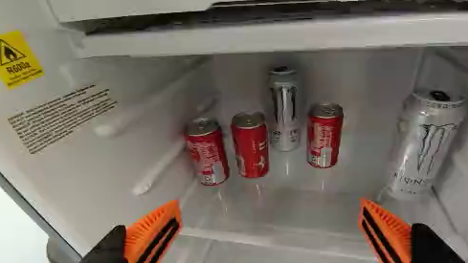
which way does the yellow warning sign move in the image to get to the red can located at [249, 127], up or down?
Down.
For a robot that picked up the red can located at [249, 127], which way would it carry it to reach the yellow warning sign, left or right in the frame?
Left.
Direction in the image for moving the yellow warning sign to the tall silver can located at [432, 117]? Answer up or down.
Down.
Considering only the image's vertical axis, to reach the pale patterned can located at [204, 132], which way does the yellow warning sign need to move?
Down.
